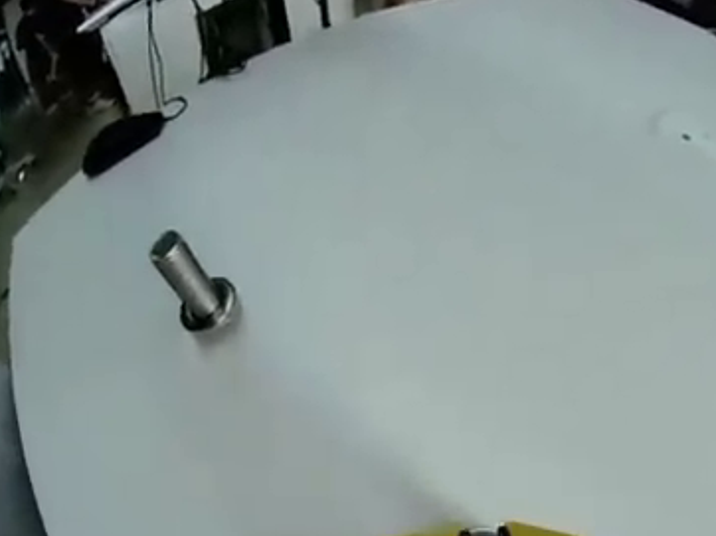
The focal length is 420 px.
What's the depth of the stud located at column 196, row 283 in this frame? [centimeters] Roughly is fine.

20

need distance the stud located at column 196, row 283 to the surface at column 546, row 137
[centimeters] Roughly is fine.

27

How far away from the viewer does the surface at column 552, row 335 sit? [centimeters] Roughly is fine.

19

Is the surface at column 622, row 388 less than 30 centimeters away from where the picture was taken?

yes

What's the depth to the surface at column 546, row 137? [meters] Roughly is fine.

0.30

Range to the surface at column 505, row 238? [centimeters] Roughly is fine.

23

